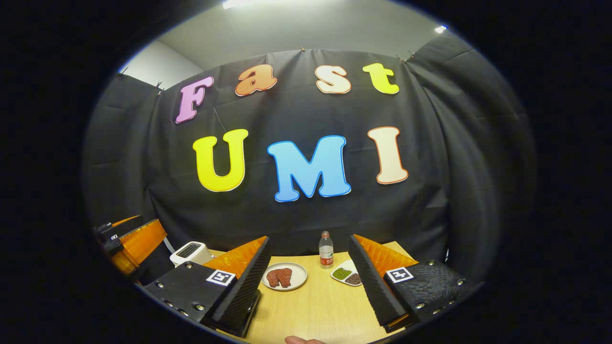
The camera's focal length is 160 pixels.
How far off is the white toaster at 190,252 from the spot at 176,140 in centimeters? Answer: about 67.3cm
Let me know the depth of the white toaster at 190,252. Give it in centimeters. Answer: about 43.4cm
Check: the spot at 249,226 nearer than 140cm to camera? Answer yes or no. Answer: yes
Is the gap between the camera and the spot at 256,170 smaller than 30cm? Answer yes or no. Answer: no
